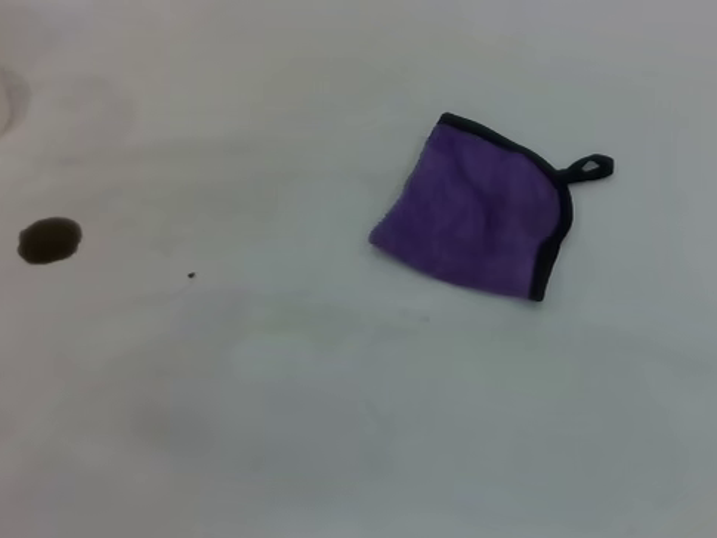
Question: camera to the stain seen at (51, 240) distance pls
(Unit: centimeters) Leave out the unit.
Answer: 59.1

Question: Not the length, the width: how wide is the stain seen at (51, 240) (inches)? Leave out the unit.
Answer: 1.5

